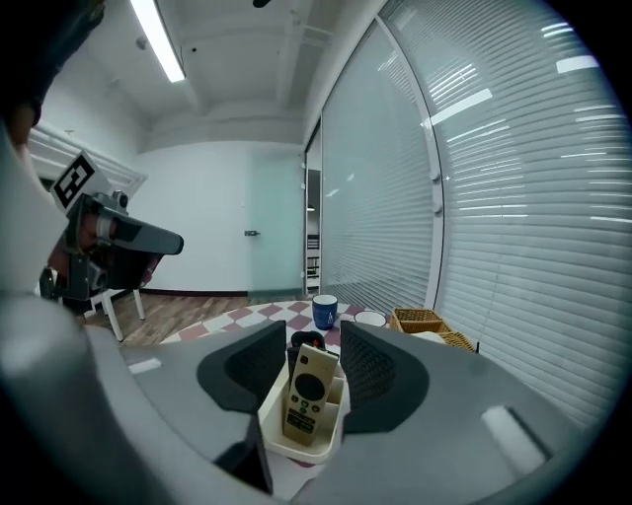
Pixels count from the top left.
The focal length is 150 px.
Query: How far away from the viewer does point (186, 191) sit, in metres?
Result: Close to 1.843 m.
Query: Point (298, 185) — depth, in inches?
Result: 89.9 in.
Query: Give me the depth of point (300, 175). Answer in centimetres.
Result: 227.3 cm or so.
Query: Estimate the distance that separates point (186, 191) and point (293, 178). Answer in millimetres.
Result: Straight line: 1776 mm.
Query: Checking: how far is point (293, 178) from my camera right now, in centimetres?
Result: 224.9 cm from the camera.
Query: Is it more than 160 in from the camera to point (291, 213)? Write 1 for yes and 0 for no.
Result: 0
